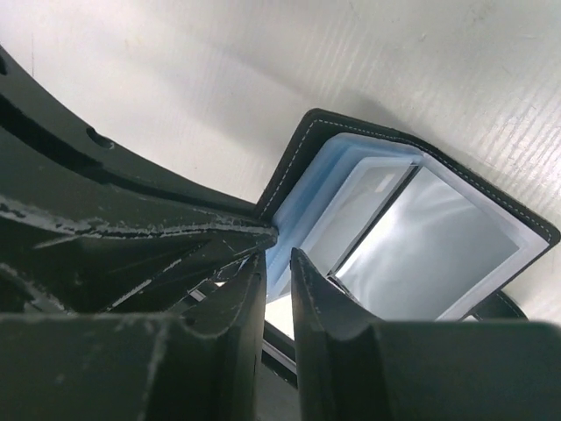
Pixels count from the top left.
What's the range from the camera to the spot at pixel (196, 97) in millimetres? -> 227 millimeters
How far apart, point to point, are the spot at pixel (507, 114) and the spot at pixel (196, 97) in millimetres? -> 179 millimeters
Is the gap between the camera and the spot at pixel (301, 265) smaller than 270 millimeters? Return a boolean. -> true
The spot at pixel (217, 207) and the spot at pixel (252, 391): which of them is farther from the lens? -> the spot at pixel (217, 207)
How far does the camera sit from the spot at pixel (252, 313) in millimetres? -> 83 millimeters
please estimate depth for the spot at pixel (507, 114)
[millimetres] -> 162 millimeters
